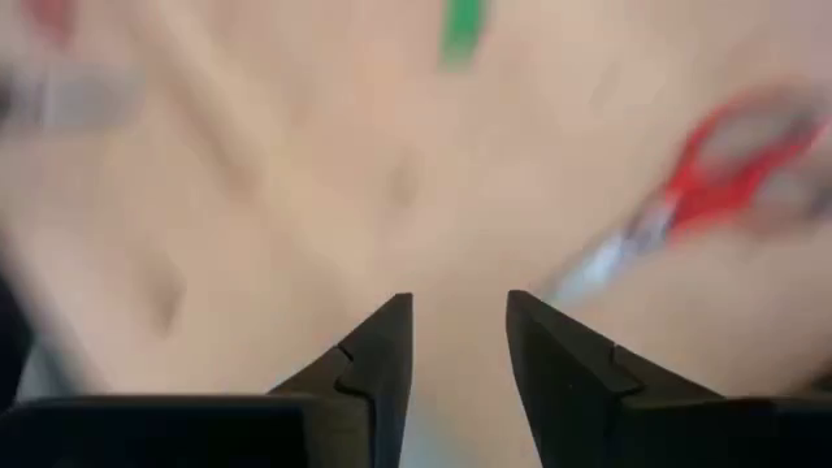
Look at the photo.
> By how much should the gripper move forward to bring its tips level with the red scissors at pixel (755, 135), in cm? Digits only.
13.8
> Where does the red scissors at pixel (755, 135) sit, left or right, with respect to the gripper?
right
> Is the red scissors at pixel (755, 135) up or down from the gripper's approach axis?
up
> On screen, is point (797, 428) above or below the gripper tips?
below
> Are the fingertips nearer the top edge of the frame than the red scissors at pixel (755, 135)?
no
